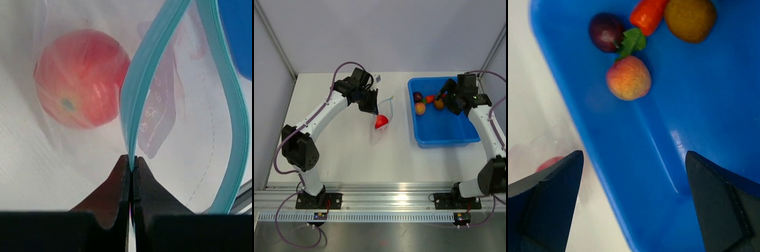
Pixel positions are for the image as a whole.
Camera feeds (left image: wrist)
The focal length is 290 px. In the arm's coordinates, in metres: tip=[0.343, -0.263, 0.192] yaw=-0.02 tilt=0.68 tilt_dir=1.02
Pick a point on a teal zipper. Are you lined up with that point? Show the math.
Teal zipper: pixel (155, 43)
Spot straight below the gripper: (94, 121)
Error right in the image ≈ 0.004 m
Error up in the image ≈ 0.060 m
Image right, in the arm's axes = (cos(yaw), sin(yaw)) = (cos(-0.02), sin(-0.02)) = (1.000, -0.020)
Image up, in the arm's axes = (-sin(yaw), cos(yaw)) = (0.020, 1.000)
Move = error right × image right + error up × image up = 0.004 × (1.000, -0.020) + 0.060 × (0.020, 1.000) = (0.005, 0.060) m
Goal = tip + move = (0.343, -0.263) + (0.005, 0.060) = (0.348, -0.203) m
Distance to move = √(0.005² + 0.060²) = 0.060 m
Lined up (within 0.02 m)? 0.060 ≥ 0.02, so no
